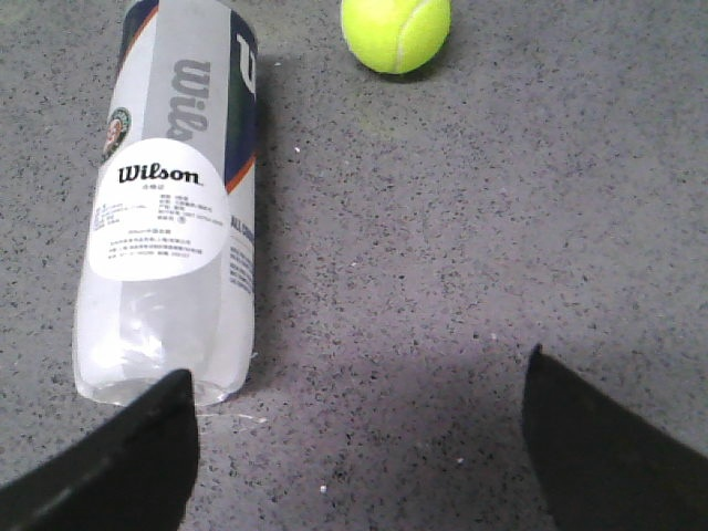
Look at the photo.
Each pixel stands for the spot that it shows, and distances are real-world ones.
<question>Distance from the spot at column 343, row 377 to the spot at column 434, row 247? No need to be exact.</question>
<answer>about 9 cm</answer>
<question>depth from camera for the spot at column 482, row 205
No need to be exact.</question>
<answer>about 31 cm</answer>
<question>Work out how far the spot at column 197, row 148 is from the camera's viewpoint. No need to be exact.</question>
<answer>about 25 cm</answer>
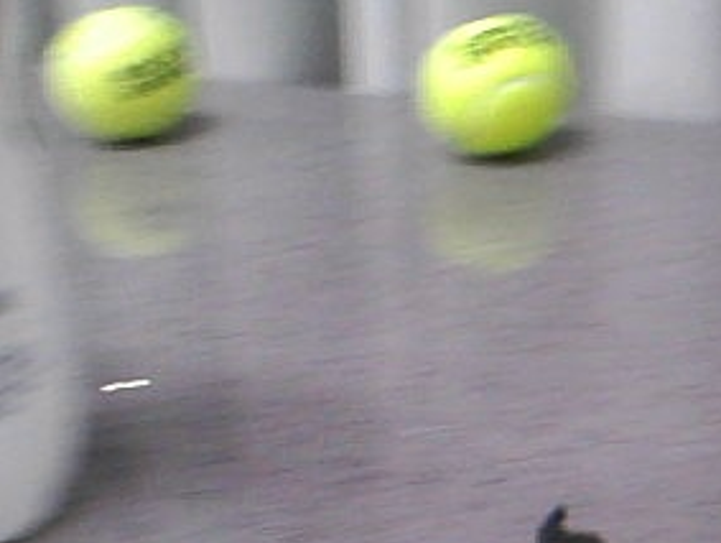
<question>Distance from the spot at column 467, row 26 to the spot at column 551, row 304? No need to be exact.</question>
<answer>about 19 cm</answer>
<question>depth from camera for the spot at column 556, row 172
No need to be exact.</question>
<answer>about 59 cm</answer>
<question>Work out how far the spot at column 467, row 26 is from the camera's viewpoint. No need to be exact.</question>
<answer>about 59 cm</answer>
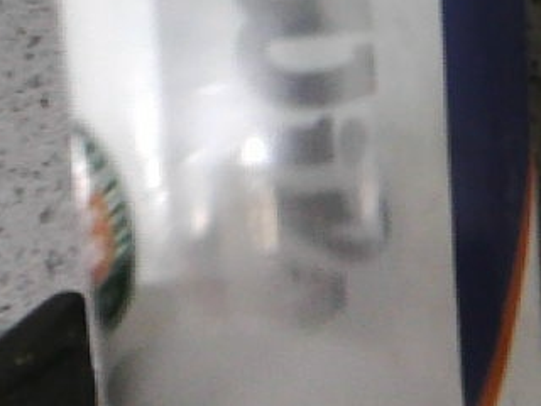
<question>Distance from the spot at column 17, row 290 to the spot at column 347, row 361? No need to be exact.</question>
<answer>about 14 cm</answer>
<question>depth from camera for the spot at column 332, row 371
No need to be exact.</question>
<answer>about 10 cm</answer>
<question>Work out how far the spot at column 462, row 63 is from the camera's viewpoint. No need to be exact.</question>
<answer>about 10 cm</answer>
